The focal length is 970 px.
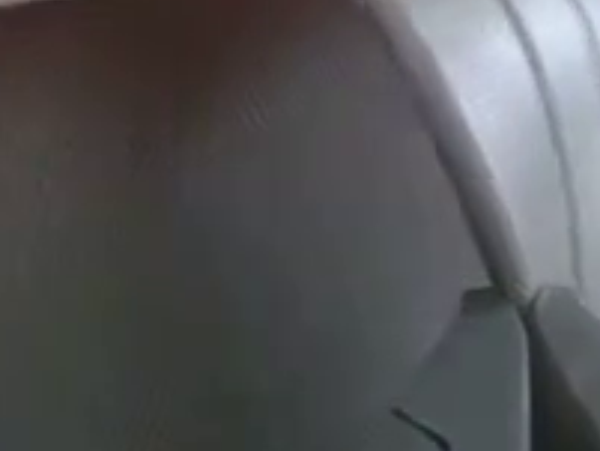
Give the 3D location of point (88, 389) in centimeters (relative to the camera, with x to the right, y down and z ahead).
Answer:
(-3.3, 2.6, 16.0)

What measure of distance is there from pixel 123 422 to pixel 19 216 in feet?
0.123

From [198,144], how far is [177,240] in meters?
0.016

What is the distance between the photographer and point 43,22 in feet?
0.469

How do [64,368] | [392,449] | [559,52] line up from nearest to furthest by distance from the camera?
1. [392,449]
2. [559,52]
3. [64,368]

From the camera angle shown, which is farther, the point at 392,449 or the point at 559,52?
the point at 559,52

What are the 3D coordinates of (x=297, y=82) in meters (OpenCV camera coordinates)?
(0.000, -0.021, 0.144)

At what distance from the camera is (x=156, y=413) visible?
0.162 meters

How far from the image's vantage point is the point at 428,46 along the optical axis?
0.117m

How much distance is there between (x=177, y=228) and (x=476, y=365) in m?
0.085

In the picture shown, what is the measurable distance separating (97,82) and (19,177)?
1.8cm

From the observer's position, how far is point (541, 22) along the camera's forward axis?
136 mm

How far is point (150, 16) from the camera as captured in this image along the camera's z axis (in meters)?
0.144

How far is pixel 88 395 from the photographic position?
160 millimetres

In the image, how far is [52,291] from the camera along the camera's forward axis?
0.155m

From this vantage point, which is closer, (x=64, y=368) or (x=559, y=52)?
(x=559, y=52)

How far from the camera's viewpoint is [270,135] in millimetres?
150

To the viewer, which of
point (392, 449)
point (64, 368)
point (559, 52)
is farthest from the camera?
point (64, 368)

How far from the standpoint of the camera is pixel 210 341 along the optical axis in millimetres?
161

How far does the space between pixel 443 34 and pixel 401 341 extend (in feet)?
0.168

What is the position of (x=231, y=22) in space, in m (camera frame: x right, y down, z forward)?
(-0.010, -0.030, 0.141)

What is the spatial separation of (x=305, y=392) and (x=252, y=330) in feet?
0.044
